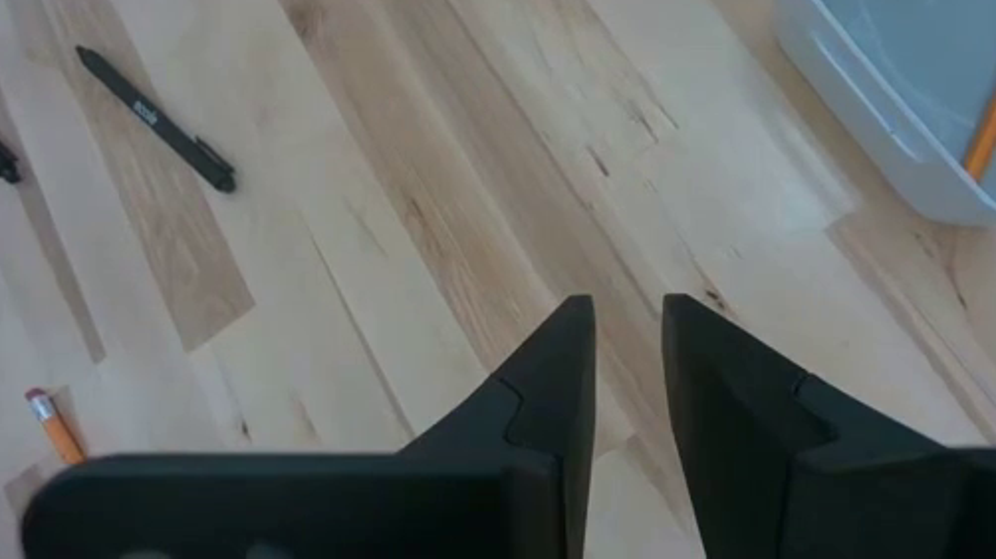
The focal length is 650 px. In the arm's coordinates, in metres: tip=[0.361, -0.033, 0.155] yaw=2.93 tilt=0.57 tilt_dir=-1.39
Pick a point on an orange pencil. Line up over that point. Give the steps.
Orange pencil: at (993, 123)
Going straight down, the gripper lands at: (685, 314)
Error right in the picture ≈ 0.120 m
Error up in the picture ≈ 0.073 m
Picture right, in the arm's axes = (cos(yaw), sin(yaw)) = (cos(2.93), sin(2.93)) = (-0.978, 0.210)
Picture up, in the arm's axes = (-sin(yaw), cos(yaw)) = (-0.210, -0.978)
Move = error right × picture right + error up × picture up = 0.120 × (-0.978, 0.210) + 0.073 × (-0.210, -0.978) = (-0.133, -0.046) m
Target = tip + move = (0.361, -0.033) + (-0.133, -0.046) = (0.228, -0.079) m
Length of the move = √((-0.133)² + (-0.046)²) = 0.141 m
Lined up already (within 0.02 m)? 0.141 ≥ 0.02, so no
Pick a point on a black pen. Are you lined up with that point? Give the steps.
Black pen: at (191, 149)
Going straight down, the gripper lands at: (685, 314)
Error right in the picture ≈ -0.252 m
Error up in the picture ≈ 0.084 m
Picture right, in the arm's axes = (cos(yaw), sin(yaw)) = (cos(2.93), sin(2.93)) = (-0.978, 0.210)
Picture up, in the arm's axes = (-sin(yaw), cos(yaw)) = (-0.210, -0.978)
Move = error right × picture right + error up × picture up = -0.252 × (-0.978, 0.210) + 0.084 × (-0.210, -0.978) = (0.229, -0.135) m
Target = tip + move = (0.361, -0.033) + (0.229, -0.135) = (0.590, -0.168) m
Length of the move = √(0.229² + (-0.135)²) = 0.266 m
Lined up (within 0.02 m)? 0.266 ≥ 0.02, so no
